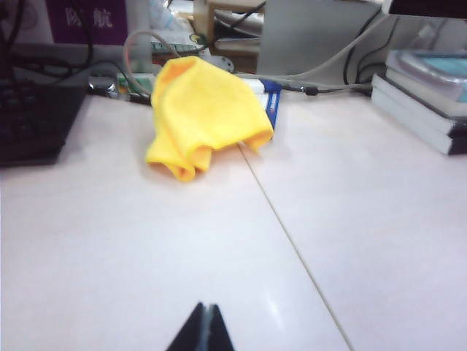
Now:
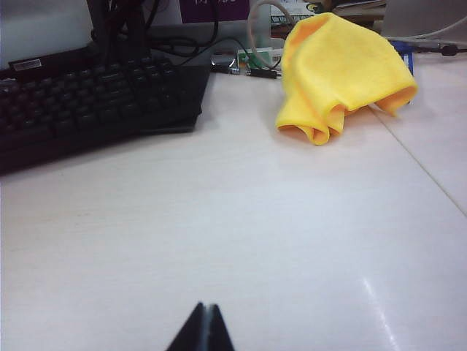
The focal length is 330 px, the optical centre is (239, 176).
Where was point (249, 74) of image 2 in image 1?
[128, 99]
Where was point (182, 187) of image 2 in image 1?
[32, 231]
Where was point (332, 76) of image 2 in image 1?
[199, 116]
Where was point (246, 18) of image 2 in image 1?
[122, 44]
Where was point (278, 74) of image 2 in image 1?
hidden
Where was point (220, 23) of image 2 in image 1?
[95, 46]
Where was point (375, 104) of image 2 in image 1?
[241, 141]
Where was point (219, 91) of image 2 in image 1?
[93, 117]
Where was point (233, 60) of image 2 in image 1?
[113, 83]
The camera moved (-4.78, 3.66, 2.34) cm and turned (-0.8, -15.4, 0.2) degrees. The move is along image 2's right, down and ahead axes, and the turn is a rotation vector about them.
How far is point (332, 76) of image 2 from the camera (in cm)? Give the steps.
In image 1: (199, 116)
Lens distortion: small
Corrected for the turn = (199, 116) rotated by (0.8, 15.4, -0.2) degrees = (288, 111)
Parallax in x = 288 - 332 = -44 px
Pixels from centre = 288 - 239 = 49 px
Depth = (focal length * move right - pixels from centre * move ahead) / parallax = (330 * (-4.78) - 49 * 2.34) / (-44) = (-1577.4 - 114.66) / (-44) = -1692.06 / (-44) = 38.5 cm
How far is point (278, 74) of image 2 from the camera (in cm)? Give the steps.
In image 1: hidden, so can't triangulate
Depth by eye: about 54.4 cm
